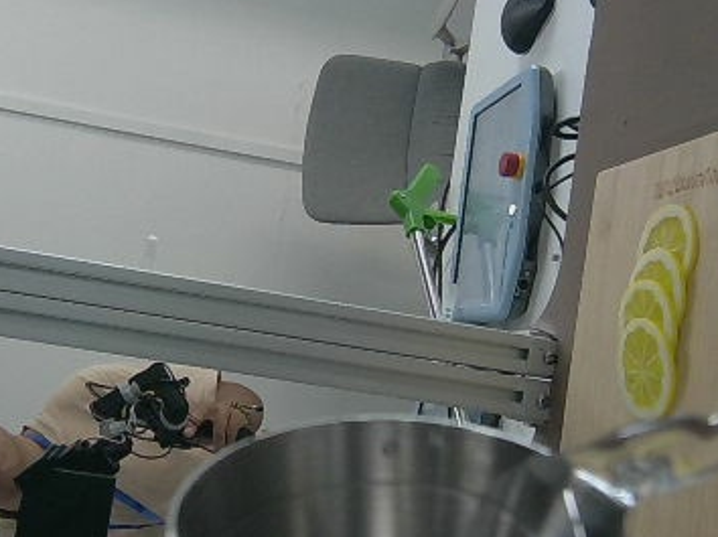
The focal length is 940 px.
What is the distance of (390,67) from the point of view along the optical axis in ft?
7.602

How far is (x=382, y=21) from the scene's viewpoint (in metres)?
2.766

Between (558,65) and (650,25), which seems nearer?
(650,25)

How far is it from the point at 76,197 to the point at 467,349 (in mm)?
2038

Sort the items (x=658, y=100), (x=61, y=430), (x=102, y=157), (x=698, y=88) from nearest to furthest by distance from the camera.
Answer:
1. (x=698, y=88)
2. (x=658, y=100)
3. (x=61, y=430)
4. (x=102, y=157)

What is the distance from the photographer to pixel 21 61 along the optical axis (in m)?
2.536

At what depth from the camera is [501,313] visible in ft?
3.503

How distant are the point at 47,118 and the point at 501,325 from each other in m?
1.815

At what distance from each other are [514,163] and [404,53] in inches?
69.95

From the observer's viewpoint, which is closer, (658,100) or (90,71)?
(658,100)

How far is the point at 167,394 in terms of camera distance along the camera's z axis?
131.3 cm

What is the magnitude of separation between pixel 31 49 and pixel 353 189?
1031 millimetres

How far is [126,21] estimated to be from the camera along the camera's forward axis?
2610mm

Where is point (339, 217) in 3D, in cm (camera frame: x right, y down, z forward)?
(-4.5, -11.7, 219.1)

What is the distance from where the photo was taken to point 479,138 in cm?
125.3

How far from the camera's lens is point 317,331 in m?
0.675

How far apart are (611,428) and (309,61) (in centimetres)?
225.2

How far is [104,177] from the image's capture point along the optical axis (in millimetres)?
2554

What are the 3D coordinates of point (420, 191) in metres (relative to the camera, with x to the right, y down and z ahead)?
(0.085, -0.107, 1.320)

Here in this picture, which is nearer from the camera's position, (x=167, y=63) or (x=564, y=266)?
(x=564, y=266)

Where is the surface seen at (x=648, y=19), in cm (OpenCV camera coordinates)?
(20.0, -17.3, 67.1)

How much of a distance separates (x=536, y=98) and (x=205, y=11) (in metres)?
1.788

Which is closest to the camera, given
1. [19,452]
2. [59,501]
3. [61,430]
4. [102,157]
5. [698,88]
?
[698,88]
